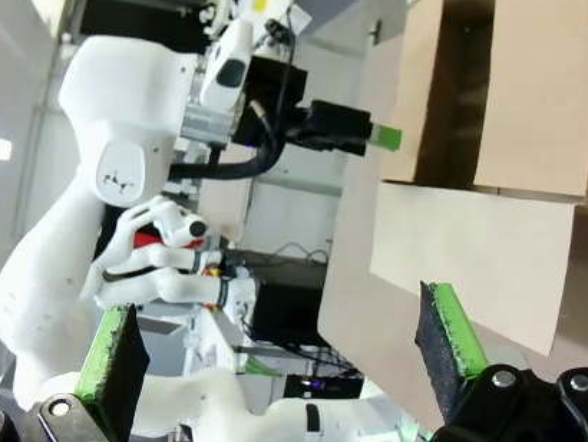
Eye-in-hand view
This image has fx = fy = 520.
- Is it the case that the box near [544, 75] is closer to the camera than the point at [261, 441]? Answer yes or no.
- yes
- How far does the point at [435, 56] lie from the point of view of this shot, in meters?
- 0.576m
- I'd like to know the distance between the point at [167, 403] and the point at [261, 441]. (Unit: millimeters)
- 173mm
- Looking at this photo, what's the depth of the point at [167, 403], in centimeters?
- 84.4cm
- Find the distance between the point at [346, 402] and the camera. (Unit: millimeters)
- 965mm
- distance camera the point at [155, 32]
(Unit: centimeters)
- 613.6cm
